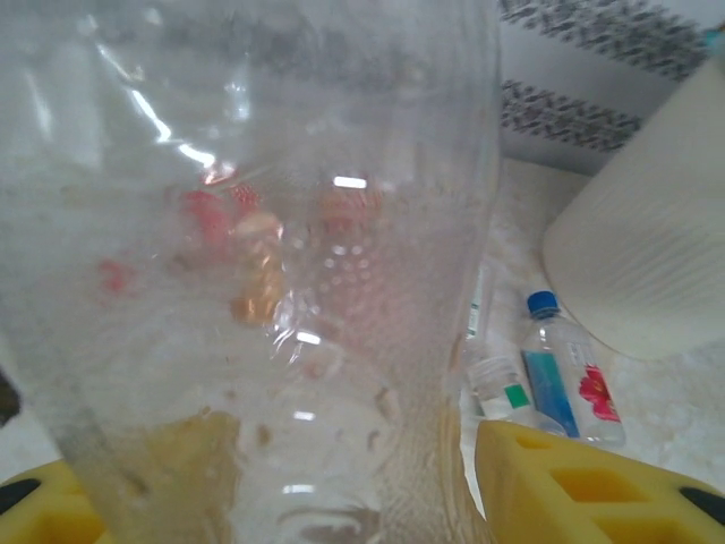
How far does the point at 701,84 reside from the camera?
0.393 meters

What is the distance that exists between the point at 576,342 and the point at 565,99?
0.377 meters

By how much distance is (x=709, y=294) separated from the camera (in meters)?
0.415

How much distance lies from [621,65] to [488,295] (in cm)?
37.5

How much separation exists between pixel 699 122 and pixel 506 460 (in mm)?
446

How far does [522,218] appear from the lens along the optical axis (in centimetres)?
60.4

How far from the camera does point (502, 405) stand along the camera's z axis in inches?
14.89

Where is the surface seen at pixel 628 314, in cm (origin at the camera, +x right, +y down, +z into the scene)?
(29.6, 4.2, 47.9)

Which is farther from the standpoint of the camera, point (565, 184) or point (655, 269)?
point (565, 184)

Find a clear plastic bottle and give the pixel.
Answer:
(262,283)

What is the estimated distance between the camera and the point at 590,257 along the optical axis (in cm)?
49.2

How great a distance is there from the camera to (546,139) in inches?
26.76

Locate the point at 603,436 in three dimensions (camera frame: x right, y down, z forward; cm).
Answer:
(21.5, 13.9, 38.1)

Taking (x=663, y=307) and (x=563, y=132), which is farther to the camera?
(x=563, y=132)

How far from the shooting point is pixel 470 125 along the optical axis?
2.089ft

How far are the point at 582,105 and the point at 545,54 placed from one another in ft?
0.397

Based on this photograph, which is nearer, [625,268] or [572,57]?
[625,268]

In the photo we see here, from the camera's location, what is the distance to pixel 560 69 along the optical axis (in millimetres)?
579
